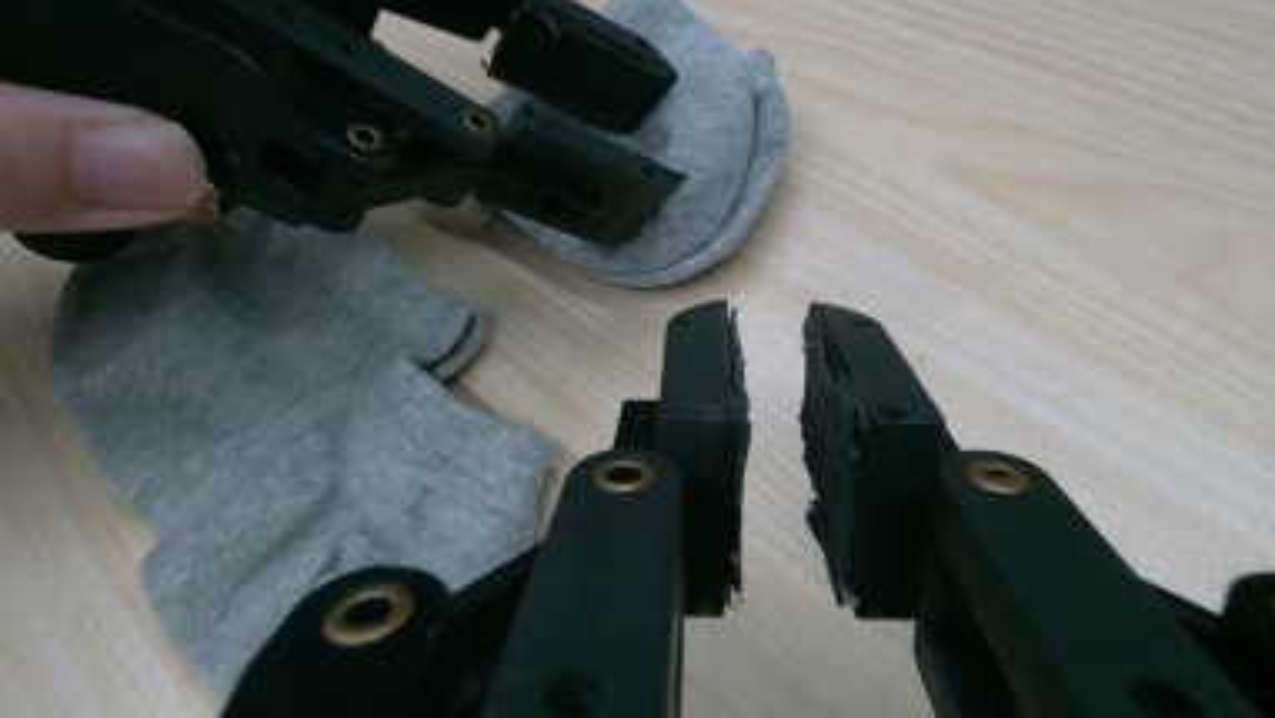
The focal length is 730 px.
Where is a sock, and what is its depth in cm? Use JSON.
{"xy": [258, 345], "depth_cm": 17.6}
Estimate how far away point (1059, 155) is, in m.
0.19
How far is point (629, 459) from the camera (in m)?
0.07
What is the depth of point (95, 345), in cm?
17.5
